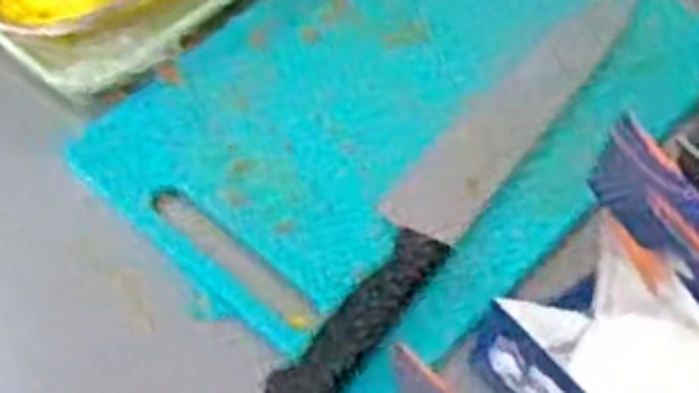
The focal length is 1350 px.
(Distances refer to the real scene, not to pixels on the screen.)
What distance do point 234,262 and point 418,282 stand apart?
0.338 feet

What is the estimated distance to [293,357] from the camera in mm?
710

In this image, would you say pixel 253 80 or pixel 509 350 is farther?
pixel 253 80

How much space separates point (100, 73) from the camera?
0.812 m

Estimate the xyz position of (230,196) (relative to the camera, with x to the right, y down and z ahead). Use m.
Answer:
(-0.067, 0.000, 0.775)

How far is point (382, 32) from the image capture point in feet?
2.758

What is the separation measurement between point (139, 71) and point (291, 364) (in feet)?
0.725

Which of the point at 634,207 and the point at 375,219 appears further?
the point at 375,219

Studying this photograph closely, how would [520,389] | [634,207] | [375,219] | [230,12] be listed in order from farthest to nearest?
[230,12], [375,219], [520,389], [634,207]

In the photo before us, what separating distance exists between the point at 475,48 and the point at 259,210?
0.169 metres

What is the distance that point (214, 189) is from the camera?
2.553 ft

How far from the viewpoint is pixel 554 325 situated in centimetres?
68.8

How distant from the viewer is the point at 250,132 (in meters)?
0.800

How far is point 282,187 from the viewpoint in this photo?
30.56 inches

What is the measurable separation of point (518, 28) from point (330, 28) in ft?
0.386

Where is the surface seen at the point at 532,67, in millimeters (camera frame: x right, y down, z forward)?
(110, -78, 810)

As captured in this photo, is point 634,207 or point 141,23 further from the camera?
point 141,23

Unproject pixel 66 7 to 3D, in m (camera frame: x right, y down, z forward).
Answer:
(-0.168, -0.112, 0.822)

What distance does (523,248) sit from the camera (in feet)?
2.468

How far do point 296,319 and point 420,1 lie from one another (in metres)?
0.233

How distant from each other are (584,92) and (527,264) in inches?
4.68

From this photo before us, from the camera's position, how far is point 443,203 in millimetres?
766

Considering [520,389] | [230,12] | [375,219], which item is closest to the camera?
[520,389]
